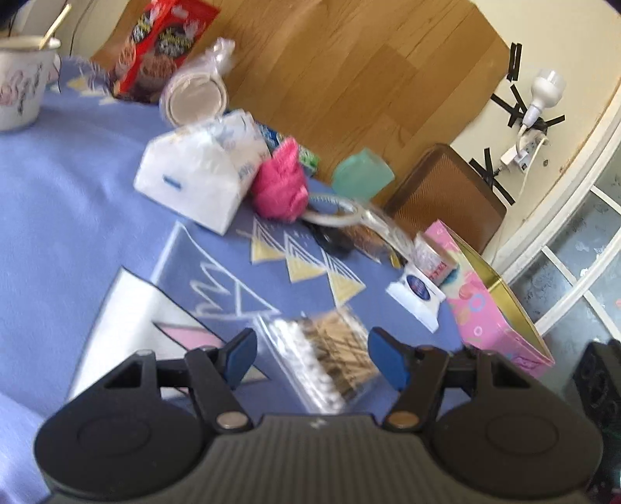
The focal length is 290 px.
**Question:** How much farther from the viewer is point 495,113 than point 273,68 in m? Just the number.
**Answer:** 0.080

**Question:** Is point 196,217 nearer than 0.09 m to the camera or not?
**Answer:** Nope.

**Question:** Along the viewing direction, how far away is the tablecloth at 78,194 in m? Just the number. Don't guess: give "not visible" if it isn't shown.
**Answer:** 0.149

